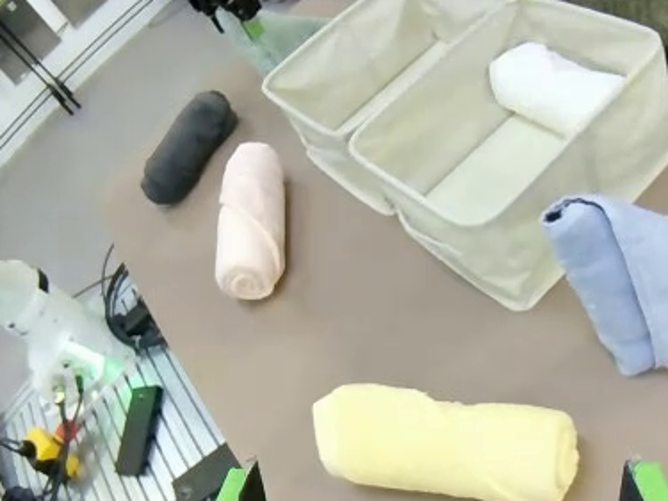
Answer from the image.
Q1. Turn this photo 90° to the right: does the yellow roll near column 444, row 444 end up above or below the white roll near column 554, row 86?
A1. Above

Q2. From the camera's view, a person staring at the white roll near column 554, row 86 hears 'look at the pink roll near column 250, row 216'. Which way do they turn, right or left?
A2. Left

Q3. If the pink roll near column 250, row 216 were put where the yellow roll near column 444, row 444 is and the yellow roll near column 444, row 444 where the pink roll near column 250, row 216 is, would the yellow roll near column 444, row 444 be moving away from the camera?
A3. Yes

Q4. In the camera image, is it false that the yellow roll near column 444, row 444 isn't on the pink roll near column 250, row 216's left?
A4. No

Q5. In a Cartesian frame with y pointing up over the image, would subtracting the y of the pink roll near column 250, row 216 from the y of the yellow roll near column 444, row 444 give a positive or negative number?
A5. Negative

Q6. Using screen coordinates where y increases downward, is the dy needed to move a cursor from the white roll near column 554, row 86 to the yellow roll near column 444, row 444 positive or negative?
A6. Positive

